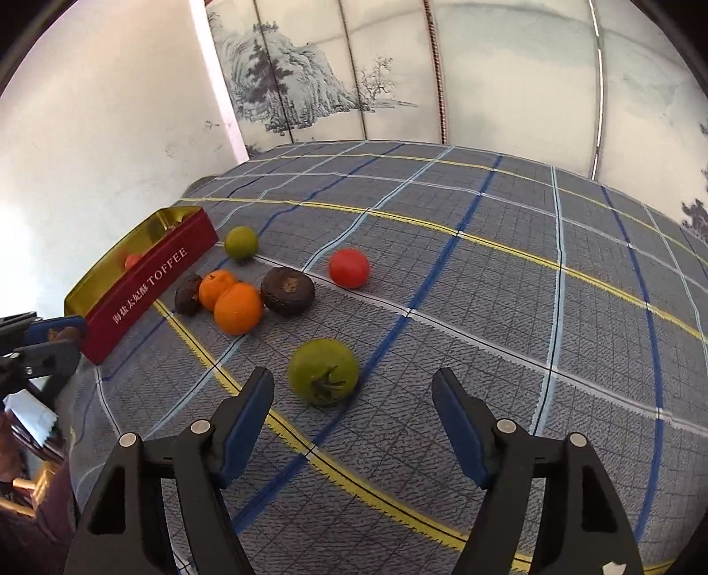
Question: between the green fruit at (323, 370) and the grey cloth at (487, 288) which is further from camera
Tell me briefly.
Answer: the grey cloth

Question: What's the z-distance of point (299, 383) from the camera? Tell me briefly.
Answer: Looks like 0.13 meters.

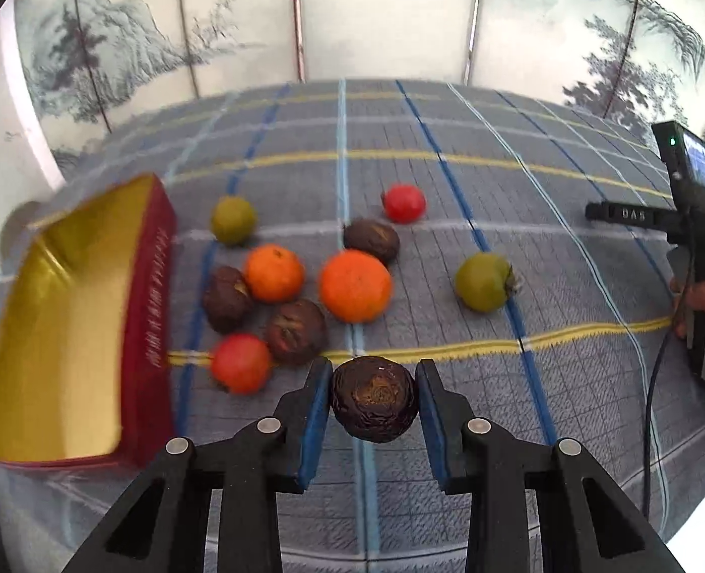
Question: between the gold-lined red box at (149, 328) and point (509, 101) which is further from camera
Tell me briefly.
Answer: point (509, 101)

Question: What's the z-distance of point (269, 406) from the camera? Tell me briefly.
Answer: Looks like 0.15 meters.

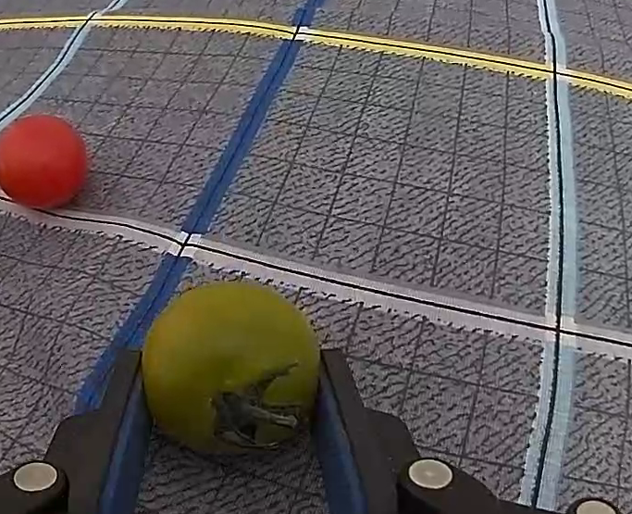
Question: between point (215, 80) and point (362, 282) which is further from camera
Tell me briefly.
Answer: point (215, 80)

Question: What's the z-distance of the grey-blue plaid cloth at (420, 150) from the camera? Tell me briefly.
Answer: Looks like 0.17 meters.

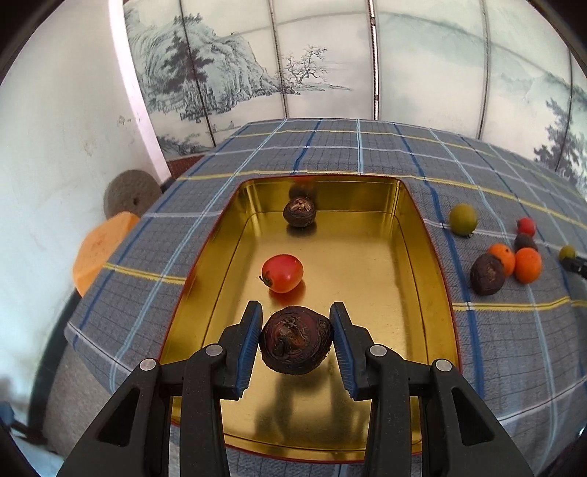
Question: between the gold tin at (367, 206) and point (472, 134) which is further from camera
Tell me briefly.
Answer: point (472, 134)

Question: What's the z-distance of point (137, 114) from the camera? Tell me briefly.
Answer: Looks like 1.09 meters.

